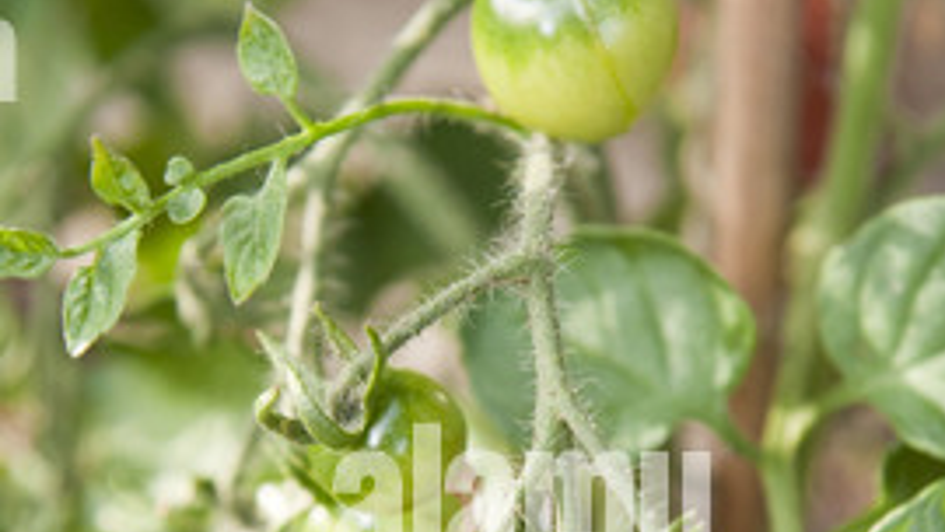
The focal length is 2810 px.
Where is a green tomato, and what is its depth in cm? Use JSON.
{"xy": [575, 43], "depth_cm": 33.9}
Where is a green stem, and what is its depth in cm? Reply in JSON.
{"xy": [796, 376], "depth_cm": 44.1}
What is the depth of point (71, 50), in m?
0.628
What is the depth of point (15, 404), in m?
0.525
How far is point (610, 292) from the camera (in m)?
0.396
